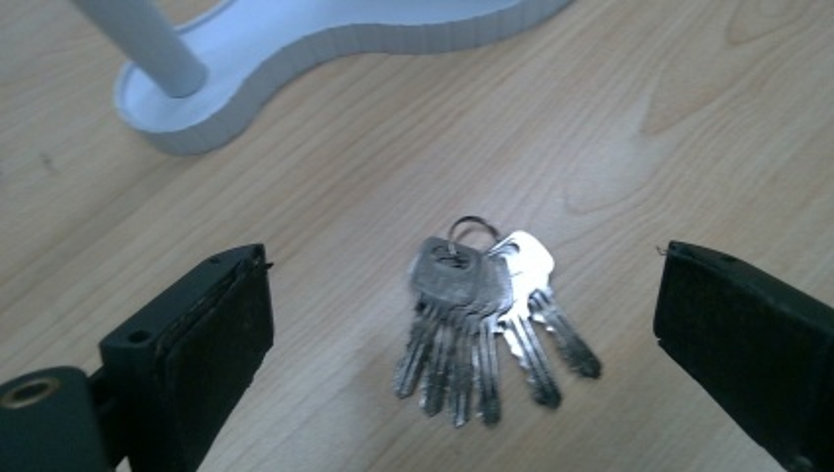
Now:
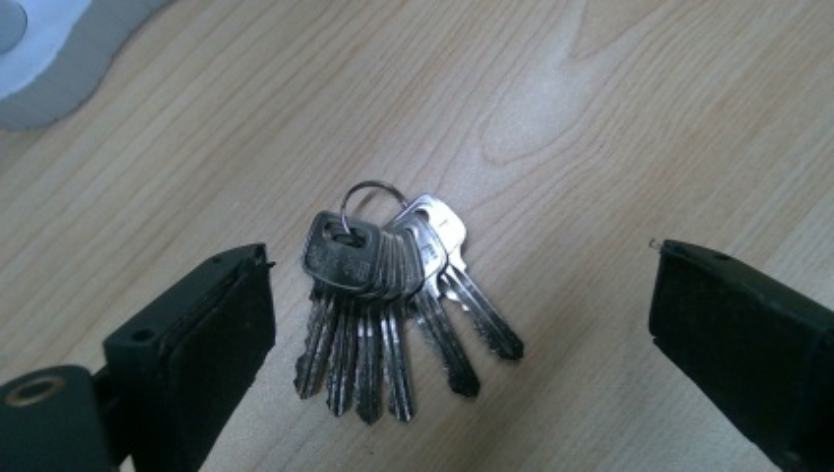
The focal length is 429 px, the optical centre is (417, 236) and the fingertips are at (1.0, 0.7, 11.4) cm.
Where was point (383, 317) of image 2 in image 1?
[477, 330]
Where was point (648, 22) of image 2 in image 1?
[706, 110]
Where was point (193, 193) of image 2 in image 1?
[317, 215]
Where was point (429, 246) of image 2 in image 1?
[521, 274]
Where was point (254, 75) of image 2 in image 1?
[376, 127]
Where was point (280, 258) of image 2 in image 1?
[386, 275]
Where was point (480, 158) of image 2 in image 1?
[564, 207]
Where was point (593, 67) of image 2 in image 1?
[660, 142]
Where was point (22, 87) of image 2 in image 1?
[199, 122]
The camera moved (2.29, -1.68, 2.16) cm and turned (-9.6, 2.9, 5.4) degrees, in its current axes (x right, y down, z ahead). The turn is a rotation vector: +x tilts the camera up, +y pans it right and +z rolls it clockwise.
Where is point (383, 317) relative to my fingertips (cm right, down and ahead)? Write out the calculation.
Match in image 1: (477, 330)
Lens distortion: small
With the camera's turn undone = (477, 330) rotated by (9.6, -2.9, -5.4) degrees = (459, 252)
Disparity in x = 459 - 383 = 76 px
Pixels from centre = 459 - 417 = 42 px
Depth = (focal length * move right - pixels from centre * move ahead) / disparity = (429 * 2.29 - 42 * 2.16) / 76 = (982.41 - 90.72) / 76 = 891.69 / 76 = 11.7 cm
Right of the camera = (x - centre x) * depth / focal length = (383 - 417) * 11.7 / 429 = -0.9 cm
Down from the camera = (y - centre y) * depth / focal length = (317 - 236) * 11.7 / 429 = 2.2 cm
Offset = (right, down, depth) - fingertips = (-0.9, 2.2, 11.7) - (1.0, 0.7, 11.4) = (-1.9, 1.5, 0.3) cm
Is that point where the fingertips would close? maybe
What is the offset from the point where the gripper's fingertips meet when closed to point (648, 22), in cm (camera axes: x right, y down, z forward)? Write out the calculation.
Match in image 1: (706, 110)
Lens distortion: small
With the camera's turn undone = (706, 110) rotated by (9.6, -2.9, -5.4) degrees = (678, 5)
Disparity in x = 678 - 648 = 30 px
Pixels from centre = 678 - 417 = 261 px
Depth = (focal length * move right - pixels from centre * move ahead) / disparity = (429 * 2.29 - 261 * 2.16) / 30 = (982.41 - 563.76) / 30 = 418.65 / 30 = 14.0 cm
Right of the camera = (x - centre x) * depth / focal length = (648 - 417) * 14.0 / 429 = 7.5 cm
Down from the camera = (y - centre y) * depth / focal length = (22 - 236) * 14.0 / 429 = -7.0 cm
Offset = (right, down, depth) - fingertips = (7.5, -7.0, 14.0) - (1.0, 0.7, 11.4) = (6.5, -7.7, 2.6) cm
Is that point where the fingertips would close? no
